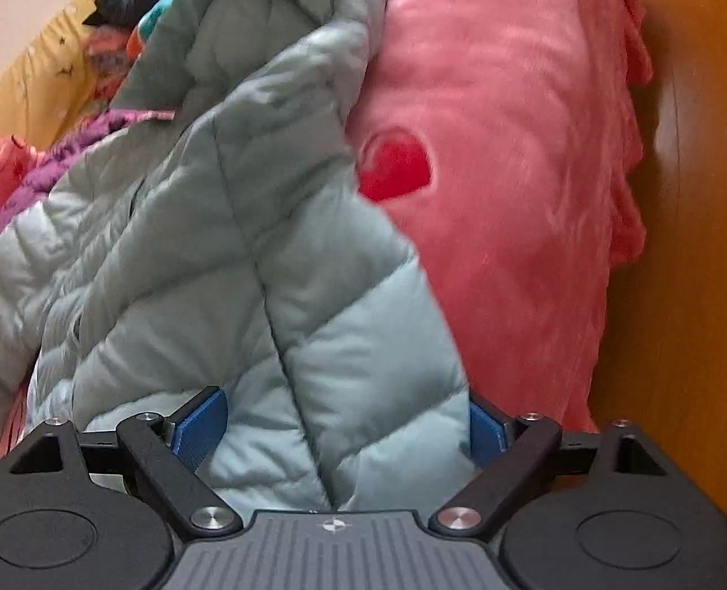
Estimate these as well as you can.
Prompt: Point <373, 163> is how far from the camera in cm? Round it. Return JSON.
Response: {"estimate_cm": 17}

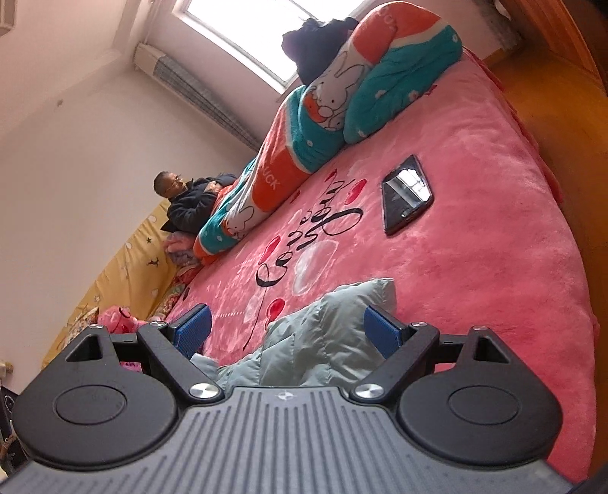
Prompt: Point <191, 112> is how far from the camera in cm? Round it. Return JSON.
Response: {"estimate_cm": 249}

